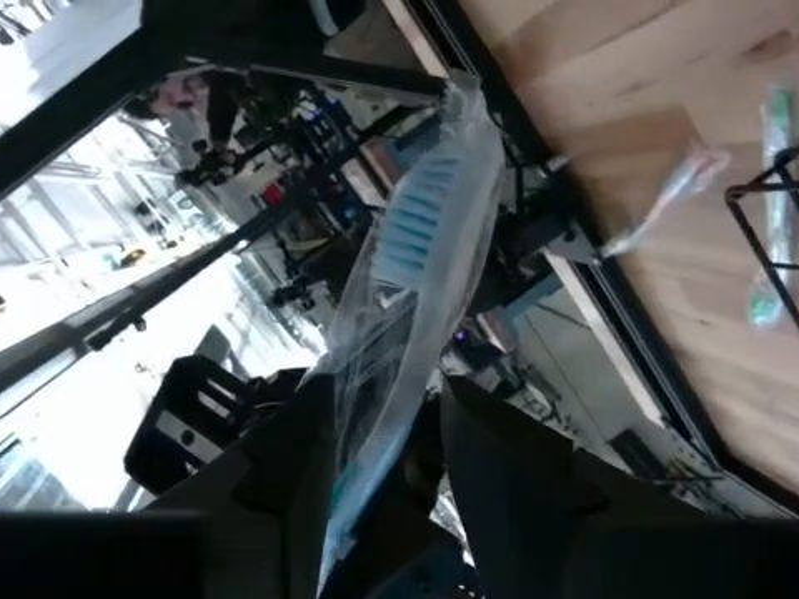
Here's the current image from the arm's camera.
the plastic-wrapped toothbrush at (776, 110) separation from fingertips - 31.0 centimetres
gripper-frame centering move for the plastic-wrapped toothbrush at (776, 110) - right: 22.0 centimetres, then up: 5.5 centimetres
